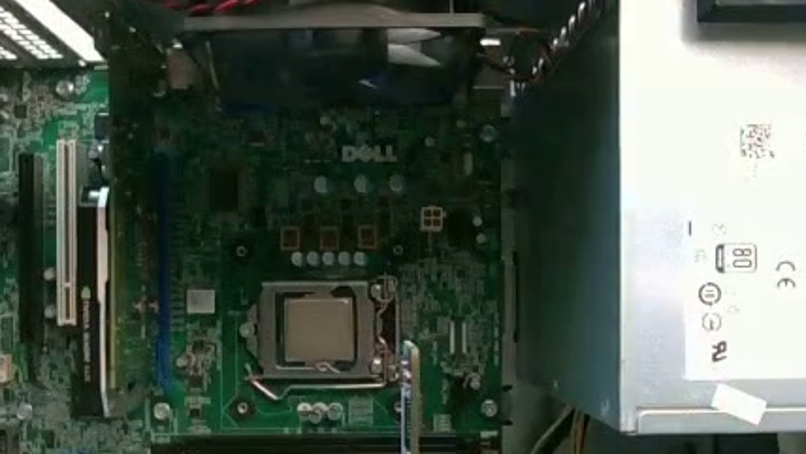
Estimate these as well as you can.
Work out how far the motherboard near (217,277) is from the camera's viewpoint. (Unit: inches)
14.1in

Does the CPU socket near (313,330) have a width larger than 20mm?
yes

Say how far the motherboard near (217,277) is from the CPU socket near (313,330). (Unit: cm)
5.3cm

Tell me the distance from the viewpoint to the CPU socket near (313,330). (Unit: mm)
353mm

